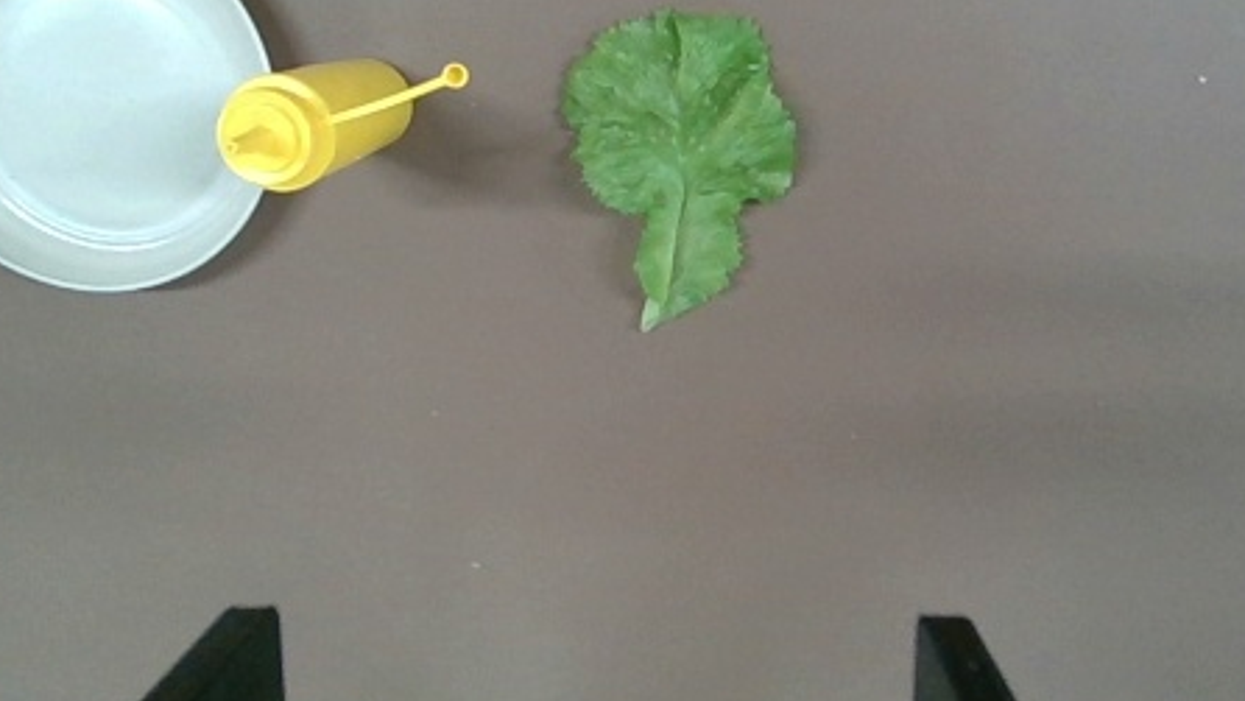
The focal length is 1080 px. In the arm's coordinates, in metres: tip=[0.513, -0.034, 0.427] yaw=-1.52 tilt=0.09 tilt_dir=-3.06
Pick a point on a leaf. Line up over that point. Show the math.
Leaf: pixel (682, 124)
Spot straight below the gripper: (648, 203)
Offset right in the image ~ 0.018 m
Offset up in the image ~ 0.041 m
Image right, in the arm's axes = (cos(yaw), sin(yaw)) = (cos(-1.52), sin(-1.52)) = (0.051, -0.999)
Image up, in the arm's axes = (-sin(yaw), cos(yaw)) = (0.999, 0.051)
Move = offset right * image right + offset up * image up = 0.018 * (0.051, -0.999) + 0.041 * (0.999, 0.051) = (0.042, -0.016) m
New position = tip + move = (0.513, -0.034) + (0.042, -0.016) = (0.555, -0.050) m
Length of the move = sqrt(0.042**2 + (-0.016)**2) = 0.045 m
Lined up already (within 0.02 m)? 0.045 >= 0.02, so no
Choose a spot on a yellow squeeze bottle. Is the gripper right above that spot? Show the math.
Yellow squeeze bottle: pixel (297, 124)
Spot straight below the gripper: (648, 203)
Offset right in the image ~ -0.134 m
Offset up in the image ~ 0.055 m
Image right, in the arm's axes = (cos(yaw), sin(yaw)) = (cos(-1.52), sin(-1.52)) = (0.051, -0.999)
Image up, in the arm's axes = (-sin(yaw), cos(yaw)) = (0.999, 0.051)
Move = offset right * image right + offset up * image up = -0.134 * (0.051, -0.999) + 0.055 * (0.999, 0.051) = (0.048, 0.137) m
New position = tip + move = (0.513, -0.034) + (0.048, 0.137) = (0.561, 0.103) m
Length of the move = sqrt(0.048**2 + 0.137**2) = 0.145 m
Lined up (within 0.02 m)? 0.145 >= 0.02, so no
